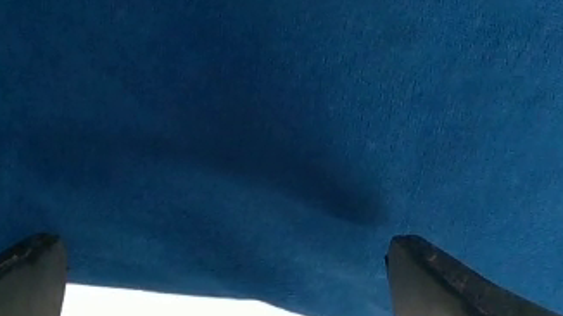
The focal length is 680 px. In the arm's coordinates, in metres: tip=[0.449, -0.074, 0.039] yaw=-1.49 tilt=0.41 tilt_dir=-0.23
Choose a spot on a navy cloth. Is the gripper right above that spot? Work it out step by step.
Navy cloth: pixel (221, 16)
Going straight down, the gripper lands at: (220, 221)
Gap right in the picture ≈ 0.002 m
Gap up in the picture ≈ 0.048 m
Picture right, in the arm's axes = (cos(yaw), sin(yaw)) = (cos(-1.49), sin(-1.49)) = (0.081, -0.997)
Picture up, in the arm's axes = (-sin(yaw), cos(yaw)) = (0.997, 0.081)
Move = gap right * picture right + gap up * picture up = 0.002 * (0.081, -0.997) + 0.048 * (0.997, 0.081) = (0.048, 0.002) m
New position = tip + move = (0.449, -0.074) + (0.048, 0.002) = (0.497, -0.072) m
Distance to move = sqrt(0.048^2 + 0.002^2) = 0.048 m
Lined up (within 0.02 m)? 0.048 >= 0.02, so no
